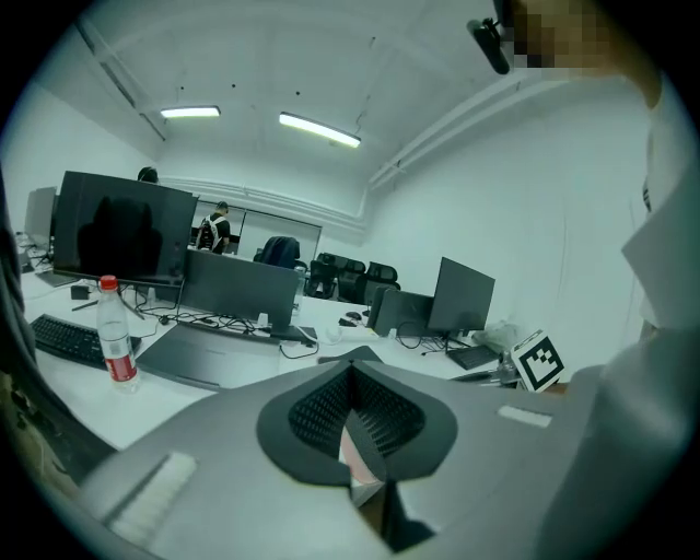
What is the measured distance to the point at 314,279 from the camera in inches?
116.96

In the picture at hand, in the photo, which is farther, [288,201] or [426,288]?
[288,201]

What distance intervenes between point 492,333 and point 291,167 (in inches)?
154.77

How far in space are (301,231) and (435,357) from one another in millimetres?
3647

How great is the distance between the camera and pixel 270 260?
1397mm

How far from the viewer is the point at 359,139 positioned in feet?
6.227

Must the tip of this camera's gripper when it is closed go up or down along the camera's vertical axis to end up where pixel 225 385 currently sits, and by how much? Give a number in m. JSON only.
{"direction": "down", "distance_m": 0.175}

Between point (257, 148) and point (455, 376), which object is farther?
point (257, 148)

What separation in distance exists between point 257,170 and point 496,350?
4284 millimetres

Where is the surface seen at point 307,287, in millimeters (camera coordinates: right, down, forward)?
(-780, 132, 3062)

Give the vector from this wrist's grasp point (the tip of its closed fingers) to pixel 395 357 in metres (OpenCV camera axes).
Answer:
(0.184, 0.268, 0.526)

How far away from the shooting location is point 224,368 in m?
0.318

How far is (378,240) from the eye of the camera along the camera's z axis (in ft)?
10.356

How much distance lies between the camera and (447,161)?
1715mm

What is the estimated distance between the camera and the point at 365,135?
2255 millimetres

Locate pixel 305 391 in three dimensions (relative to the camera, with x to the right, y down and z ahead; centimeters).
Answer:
(-2.0, 5.2, 6.8)

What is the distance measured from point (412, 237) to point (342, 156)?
7.522 feet

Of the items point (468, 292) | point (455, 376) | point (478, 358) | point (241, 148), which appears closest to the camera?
point (455, 376)

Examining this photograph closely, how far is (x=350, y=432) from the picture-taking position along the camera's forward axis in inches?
10.35

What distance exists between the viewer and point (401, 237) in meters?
2.471

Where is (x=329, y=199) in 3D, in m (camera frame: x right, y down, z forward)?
(-0.402, -1.678, 3.210)

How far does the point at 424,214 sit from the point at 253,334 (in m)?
2.322

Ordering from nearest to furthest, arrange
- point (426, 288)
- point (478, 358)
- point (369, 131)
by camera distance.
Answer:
point (478, 358) < point (426, 288) < point (369, 131)

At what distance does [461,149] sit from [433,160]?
52.2 cm

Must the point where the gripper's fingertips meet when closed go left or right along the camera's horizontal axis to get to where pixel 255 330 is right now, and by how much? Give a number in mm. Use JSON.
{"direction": "left", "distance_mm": 361}

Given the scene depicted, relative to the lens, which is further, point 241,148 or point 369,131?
point 241,148

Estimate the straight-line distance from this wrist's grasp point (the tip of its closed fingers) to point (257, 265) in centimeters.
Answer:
61.0
